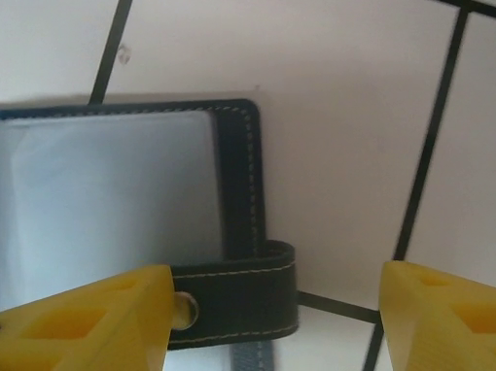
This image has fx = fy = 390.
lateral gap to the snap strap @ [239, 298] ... left by 0.4 inches
